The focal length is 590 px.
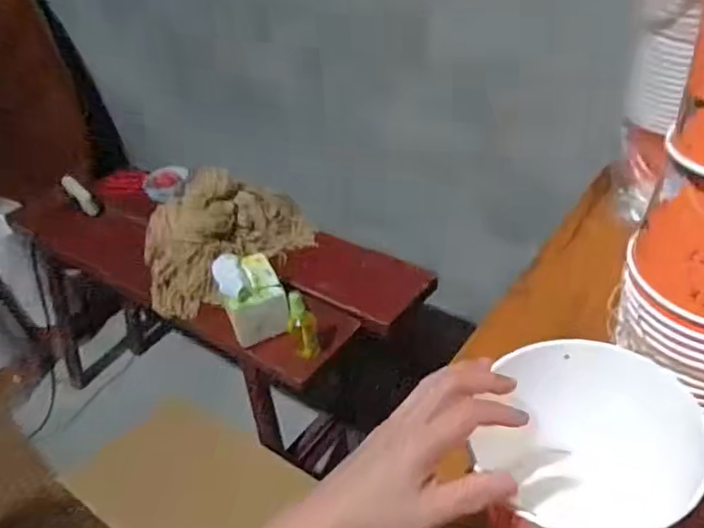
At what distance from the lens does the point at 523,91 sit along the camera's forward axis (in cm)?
101.2

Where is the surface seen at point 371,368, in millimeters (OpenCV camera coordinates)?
(34, 182, 1015)

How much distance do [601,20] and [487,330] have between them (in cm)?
57.1

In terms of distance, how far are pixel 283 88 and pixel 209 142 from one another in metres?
0.182

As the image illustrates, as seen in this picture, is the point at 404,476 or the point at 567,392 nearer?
the point at 404,476

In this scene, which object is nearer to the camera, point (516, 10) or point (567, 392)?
point (567, 392)

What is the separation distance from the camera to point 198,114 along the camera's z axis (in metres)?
1.182

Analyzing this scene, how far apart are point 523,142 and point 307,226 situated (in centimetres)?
45.0

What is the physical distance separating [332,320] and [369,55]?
48.9 cm

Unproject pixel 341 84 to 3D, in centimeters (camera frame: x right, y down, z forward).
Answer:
(-1.8, -33.5, 114.2)

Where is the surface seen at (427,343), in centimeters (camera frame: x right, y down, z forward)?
(13.9, 14.6, 106.5)

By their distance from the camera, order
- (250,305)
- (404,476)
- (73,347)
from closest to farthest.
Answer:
(404,476)
(250,305)
(73,347)

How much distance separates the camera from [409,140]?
1.134 meters

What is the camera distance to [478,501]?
1.098 feet

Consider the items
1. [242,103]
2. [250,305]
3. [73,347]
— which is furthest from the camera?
[73,347]

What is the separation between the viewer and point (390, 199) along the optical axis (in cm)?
119.9

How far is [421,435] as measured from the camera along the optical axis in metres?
0.353

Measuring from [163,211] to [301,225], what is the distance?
0.265 meters

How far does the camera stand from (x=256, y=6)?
1104 mm

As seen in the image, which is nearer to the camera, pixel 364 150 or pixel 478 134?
pixel 478 134

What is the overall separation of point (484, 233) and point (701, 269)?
718mm

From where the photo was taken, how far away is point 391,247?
122.9cm

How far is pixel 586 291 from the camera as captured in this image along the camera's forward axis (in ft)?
2.261
